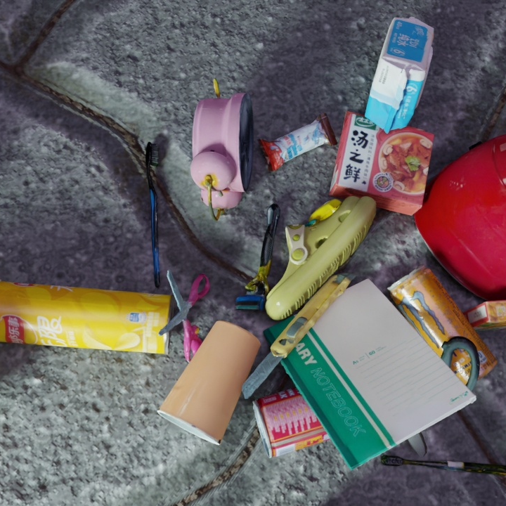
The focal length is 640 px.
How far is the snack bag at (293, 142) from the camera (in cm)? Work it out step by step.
Edge pixels: (264, 156), (332, 128)
Physical span across the line of sight ≈ 9.4 cm
Apparent span = √((332 - 264)² + (156 - 128)²) = 74 px
Distance = focal length · physical span / apparent span = 640 · 9.4 / 74 = 81.3 cm
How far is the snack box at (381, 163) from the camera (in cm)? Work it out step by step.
Edge pixels: (337, 151), (428, 174)
Physical span across the line of sight ≈ 12.0 cm
Apparent span = √((428 - 337)² + (174 - 151)²) = 94 px
Distance = focal length · physical span / apparent span = 640 · 12.0 / 94 = 81.7 cm
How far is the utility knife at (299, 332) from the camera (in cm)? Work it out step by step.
Edge pixels: (345, 275), (241, 391)
Physical span across the line of sight ≈ 18.2 cm
Apparent span = √((345 - 241)² + (391 - 275)²) = 156 px
Distance = focal length · physical span / apparent span = 640 · 18.2 / 156 = 74.7 cm
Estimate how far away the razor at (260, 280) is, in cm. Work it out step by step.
Edge pixels: (276, 203), (246, 310)
Physical span across the line of sight ≈ 13.7 cm
Apparent span = √((276 - 246)² + (310 - 203)²) = 111 px
Distance = focal length · physical span / apparent span = 640 · 13.7 / 111 = 79.0 cm
